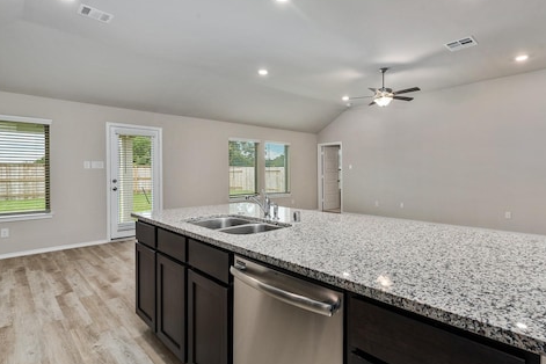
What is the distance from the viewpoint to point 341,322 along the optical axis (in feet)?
3.10

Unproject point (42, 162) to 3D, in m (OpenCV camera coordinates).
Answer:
(-3.42, -0.30, 4.94)

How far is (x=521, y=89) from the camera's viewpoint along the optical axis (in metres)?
4.84

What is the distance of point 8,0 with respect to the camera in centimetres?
302

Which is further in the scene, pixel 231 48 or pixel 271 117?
pixel 271 117

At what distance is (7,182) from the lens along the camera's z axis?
4.71 metres

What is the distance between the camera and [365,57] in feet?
13.6

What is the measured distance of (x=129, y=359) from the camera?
212 cm

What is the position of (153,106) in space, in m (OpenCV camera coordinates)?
(-2.13, -1.40, 5.74)

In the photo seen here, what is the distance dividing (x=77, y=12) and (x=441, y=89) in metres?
6.08

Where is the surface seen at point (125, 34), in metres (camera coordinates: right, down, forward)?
(-1.69, -1.74, 3.71)

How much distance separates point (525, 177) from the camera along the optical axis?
4.88 metres

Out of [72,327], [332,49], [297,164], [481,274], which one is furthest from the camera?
[297,164]

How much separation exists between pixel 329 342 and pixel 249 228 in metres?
1.22

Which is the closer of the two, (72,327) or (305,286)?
(305,286)

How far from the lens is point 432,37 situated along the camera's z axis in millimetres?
3453

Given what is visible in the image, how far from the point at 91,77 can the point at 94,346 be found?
150 inches

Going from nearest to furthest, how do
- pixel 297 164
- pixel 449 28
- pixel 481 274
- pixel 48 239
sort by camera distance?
pixel 481 274
pixel 449 28
pixel 48 239
pixel 297 164

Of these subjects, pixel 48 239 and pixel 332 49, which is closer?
pixel 332 49

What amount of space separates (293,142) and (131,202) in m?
4.33

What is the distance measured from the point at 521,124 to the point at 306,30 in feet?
14.2

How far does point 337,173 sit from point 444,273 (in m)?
8.78

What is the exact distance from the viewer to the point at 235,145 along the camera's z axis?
7.37 meters
